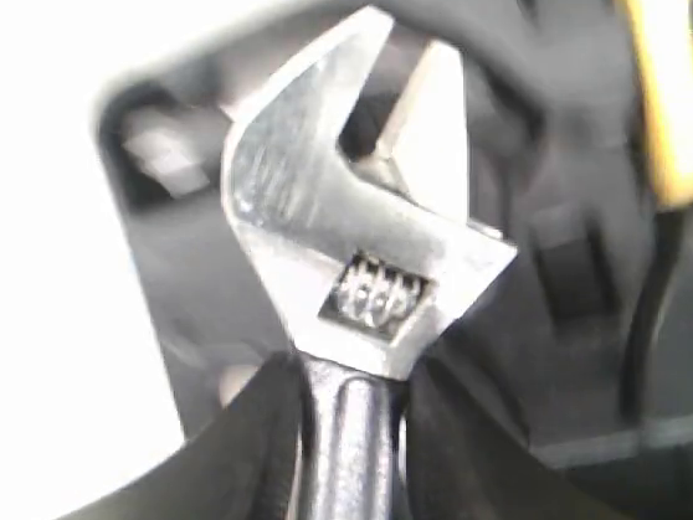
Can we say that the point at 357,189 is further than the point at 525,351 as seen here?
No

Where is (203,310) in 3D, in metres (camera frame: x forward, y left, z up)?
(0.173, 0.041, -0.014)

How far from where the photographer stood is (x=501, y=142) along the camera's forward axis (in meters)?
0.156

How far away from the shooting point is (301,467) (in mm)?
116

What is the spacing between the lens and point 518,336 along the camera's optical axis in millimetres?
162

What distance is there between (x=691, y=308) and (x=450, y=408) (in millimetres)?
87

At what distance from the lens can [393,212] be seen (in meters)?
0.109

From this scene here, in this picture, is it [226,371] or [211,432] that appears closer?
[211,432]

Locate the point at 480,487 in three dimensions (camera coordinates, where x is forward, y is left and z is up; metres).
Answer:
(0.073, -0.016, -0.027)

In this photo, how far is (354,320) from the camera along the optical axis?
0.367 feet

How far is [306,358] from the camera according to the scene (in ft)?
0.367

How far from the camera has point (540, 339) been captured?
0.161 metres

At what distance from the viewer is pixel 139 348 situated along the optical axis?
0.202 meters

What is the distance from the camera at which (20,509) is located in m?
0.223

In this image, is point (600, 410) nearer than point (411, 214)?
No

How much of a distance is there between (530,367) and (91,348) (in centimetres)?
14.1

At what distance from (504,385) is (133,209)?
114 millimetres

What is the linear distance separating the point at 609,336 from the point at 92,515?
13.3 centimetres

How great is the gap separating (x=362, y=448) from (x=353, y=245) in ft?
0.121

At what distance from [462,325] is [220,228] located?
0.232 ft

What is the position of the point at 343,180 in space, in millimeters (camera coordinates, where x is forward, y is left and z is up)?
(106, 1, 14)
